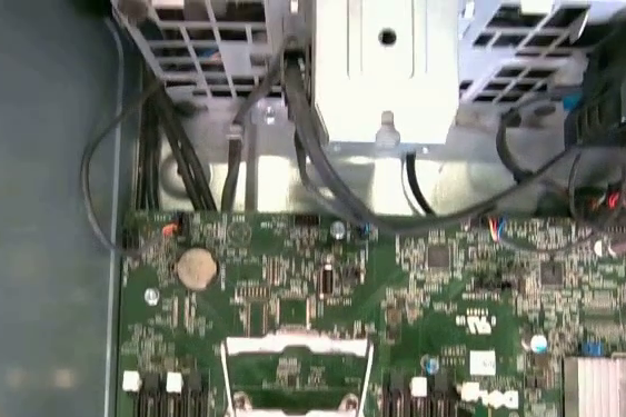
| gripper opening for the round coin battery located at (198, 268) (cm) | 2 |
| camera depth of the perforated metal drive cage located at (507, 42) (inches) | 7 |
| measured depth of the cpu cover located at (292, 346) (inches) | 9 |
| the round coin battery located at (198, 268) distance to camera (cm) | 22 |
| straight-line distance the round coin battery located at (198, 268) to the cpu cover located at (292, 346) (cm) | 6 |
